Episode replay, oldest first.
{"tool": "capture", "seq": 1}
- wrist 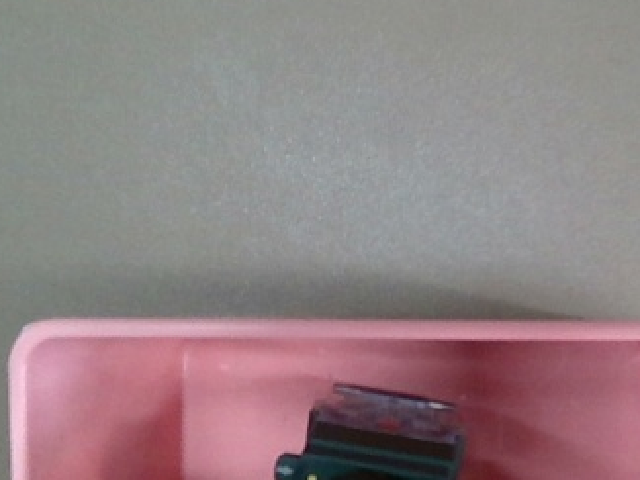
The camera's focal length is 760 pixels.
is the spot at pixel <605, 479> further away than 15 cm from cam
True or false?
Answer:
true
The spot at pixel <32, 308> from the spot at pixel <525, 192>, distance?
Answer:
14.2 cm
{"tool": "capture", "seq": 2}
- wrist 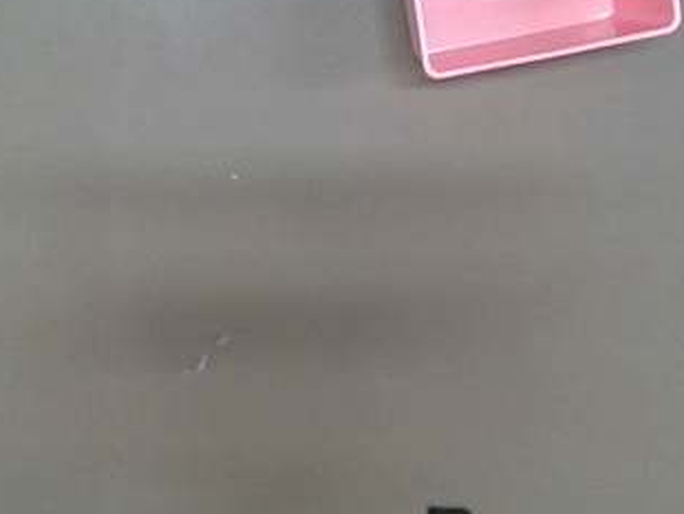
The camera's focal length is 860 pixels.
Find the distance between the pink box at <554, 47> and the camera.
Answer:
51.1 cm
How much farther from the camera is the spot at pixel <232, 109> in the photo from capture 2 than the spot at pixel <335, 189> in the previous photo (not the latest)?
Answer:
33.9 cm
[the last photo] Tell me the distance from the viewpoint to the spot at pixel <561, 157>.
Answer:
58.0 cm
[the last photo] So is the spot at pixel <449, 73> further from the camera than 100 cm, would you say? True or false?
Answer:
false
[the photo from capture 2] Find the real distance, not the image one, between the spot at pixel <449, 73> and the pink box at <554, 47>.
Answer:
7.0 cm
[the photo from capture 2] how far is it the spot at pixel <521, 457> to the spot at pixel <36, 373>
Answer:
35.0 cm
